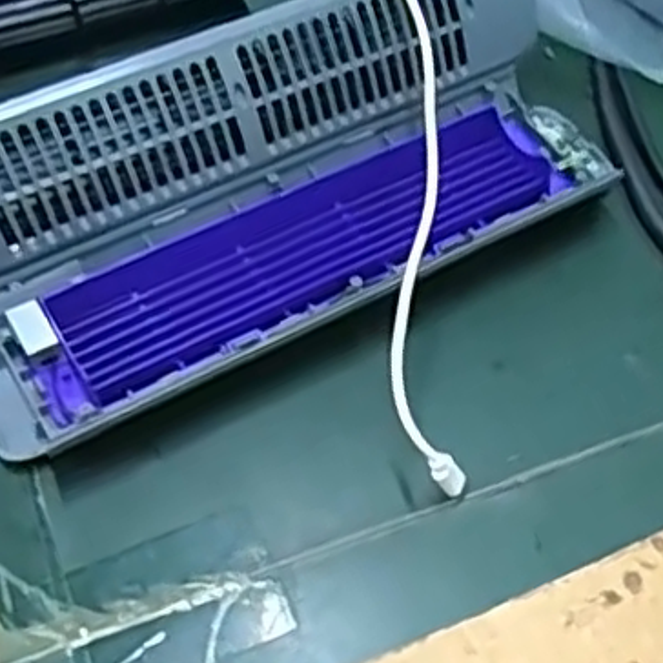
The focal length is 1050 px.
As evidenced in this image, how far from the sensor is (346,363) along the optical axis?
432 mm

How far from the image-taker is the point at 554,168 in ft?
1.561

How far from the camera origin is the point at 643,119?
19.87 inches

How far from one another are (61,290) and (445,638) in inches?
7.99

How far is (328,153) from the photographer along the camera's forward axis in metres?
0.471

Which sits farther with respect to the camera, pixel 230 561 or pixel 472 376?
pixel 472 376

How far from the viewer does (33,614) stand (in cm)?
37.6

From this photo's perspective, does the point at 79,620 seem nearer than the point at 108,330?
Yes

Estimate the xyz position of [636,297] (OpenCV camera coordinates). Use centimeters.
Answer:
(13.2, -1.5, 44.7)

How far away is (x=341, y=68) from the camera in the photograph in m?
0.464

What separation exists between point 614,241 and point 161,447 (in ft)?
0.709

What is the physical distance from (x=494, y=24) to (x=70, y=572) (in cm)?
30.1

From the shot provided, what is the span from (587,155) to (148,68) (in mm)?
200

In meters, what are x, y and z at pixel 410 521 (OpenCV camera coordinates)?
(0.030, 0.072, 0.394)

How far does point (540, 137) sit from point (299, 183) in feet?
0.386

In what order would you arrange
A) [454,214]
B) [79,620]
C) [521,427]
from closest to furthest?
1. [79,620]
2. [521,427]
3. [454,214]

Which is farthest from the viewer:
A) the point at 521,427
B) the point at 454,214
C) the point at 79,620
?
the point at 454,214

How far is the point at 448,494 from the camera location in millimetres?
387

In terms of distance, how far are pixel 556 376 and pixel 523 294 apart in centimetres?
4.3

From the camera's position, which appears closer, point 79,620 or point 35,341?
point 79,620

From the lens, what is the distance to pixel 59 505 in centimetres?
40.4

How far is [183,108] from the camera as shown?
443mm

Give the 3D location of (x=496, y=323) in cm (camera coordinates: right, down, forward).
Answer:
(7.0, -0.3, 44.5)
